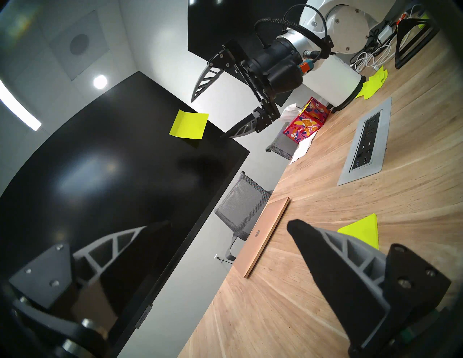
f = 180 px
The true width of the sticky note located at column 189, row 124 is 7.7 cm.
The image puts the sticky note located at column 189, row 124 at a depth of 40.1 cm.
